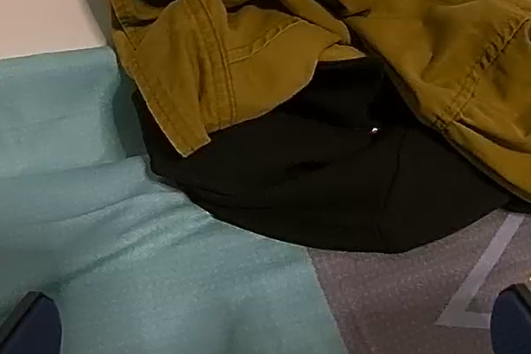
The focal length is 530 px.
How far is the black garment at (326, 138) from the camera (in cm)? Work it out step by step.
Physical span: about 9.9 cm
Opposite edges: (316, 70), (344, 251)
Apparent span = sqrt((344 - 316)^2 + (251 - 70)^2) = 183 px
Depth = focal length * physical span / apparent span = 530 * 9.9 / 183 = 28.7 cm
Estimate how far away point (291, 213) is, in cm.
27.5
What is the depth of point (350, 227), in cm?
27.4
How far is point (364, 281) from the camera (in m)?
0.260
